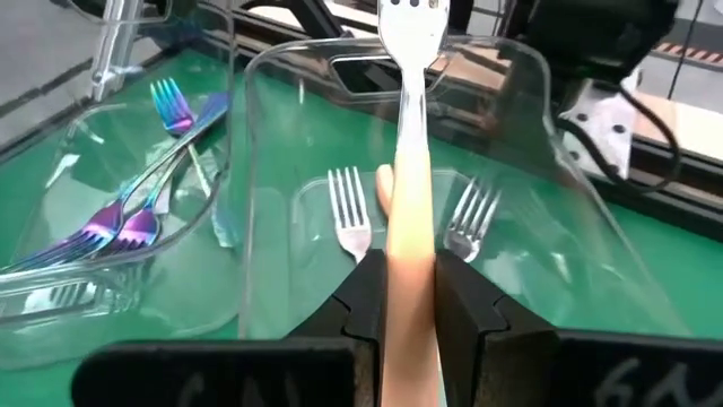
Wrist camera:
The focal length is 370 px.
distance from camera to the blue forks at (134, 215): 253 mm.
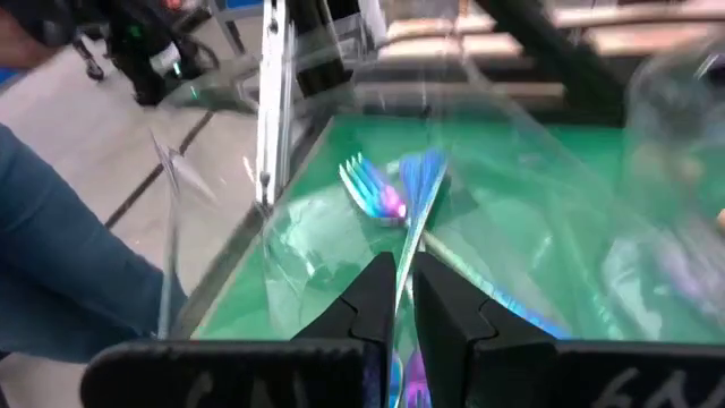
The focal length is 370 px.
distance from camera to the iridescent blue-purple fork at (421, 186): 247 mm.
